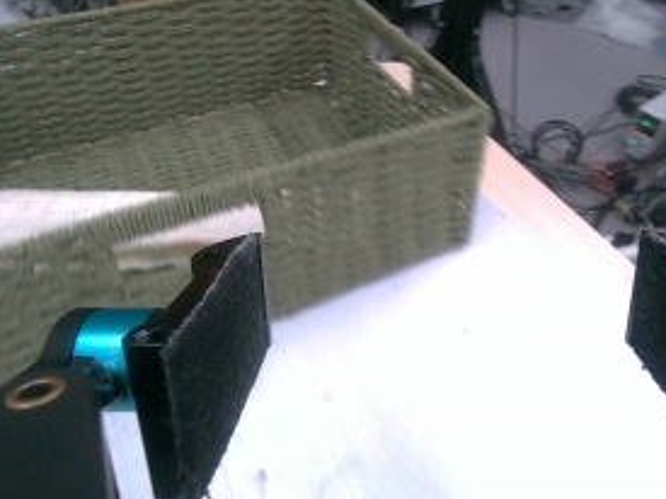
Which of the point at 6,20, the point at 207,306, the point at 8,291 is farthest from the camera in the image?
the point at 6,20

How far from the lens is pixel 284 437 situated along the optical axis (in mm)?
309

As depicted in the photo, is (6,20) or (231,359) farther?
(6,20)

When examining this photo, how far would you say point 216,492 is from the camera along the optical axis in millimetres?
290

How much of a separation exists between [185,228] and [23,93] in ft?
0.858

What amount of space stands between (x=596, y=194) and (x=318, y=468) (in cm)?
135.6

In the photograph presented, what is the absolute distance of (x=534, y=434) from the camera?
296 millimetres

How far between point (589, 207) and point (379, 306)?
1.209 m

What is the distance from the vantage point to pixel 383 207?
0.335 meters

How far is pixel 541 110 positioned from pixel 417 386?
1651mm

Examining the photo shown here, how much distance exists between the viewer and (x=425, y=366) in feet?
1.091

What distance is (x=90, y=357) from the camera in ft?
0.250

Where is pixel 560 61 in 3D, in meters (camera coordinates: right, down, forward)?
(0.884, -0.730, 1.947)

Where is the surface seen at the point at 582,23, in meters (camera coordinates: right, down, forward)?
(1.079, -0.982, 2.155)

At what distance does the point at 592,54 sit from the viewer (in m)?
1.976

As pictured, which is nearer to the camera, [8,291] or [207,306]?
[207,306]

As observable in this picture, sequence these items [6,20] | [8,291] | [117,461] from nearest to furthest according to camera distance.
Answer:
[8,291] < [117,461] < [6,20]

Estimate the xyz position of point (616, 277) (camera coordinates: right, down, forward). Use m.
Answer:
(0.219, 0.022, 0.383)

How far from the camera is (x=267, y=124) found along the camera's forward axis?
0.512 metres

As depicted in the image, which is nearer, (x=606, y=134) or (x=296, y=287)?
(x=296, y=287)

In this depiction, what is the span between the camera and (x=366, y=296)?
374mm

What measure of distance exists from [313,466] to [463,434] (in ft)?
0.288

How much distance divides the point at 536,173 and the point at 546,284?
1215mm
